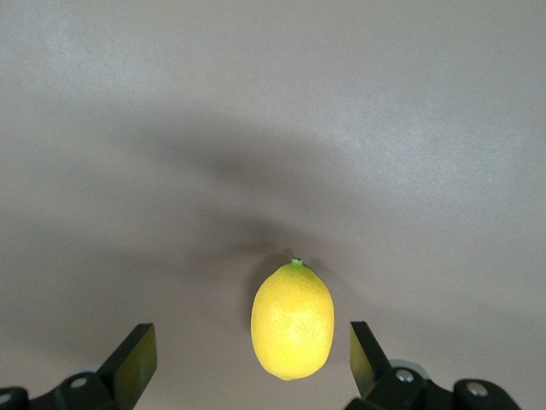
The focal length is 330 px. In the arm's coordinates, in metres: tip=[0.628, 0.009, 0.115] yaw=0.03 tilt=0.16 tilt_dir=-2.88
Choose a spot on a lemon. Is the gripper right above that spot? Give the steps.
Lemon: at (293, 307)
Spot straight below the gripper: (273, 277)
Error right in the picture ≈ 0.016 m
Error up in the picture ≈ -0.012 m
Picture right, in the arm's axes = (cos(yaw), sin(yaw)) = (cos(0.03), sin(0.03)) = (1.000, 0.030)
Picture up, in the arm's axes = (-sin(yaw), cos(yaw)) = (-0.030, 1.000)
Move = error right * picture right + error up * picture up = 0.016 * (1.000, 0.030) + (-0.012) * (-0.030, 1.000) = (0.016, -0.012) m
Target = tip + move = (0.628, 0.009) + (0.016, -0.012) = (0.644, -0.003) m
Distance to move = sqrt(0.016^2 + (-0.012)^2) = 0.02000 m
Lined up (within 0.02 m)? 0.02000 >= 0.02, so no
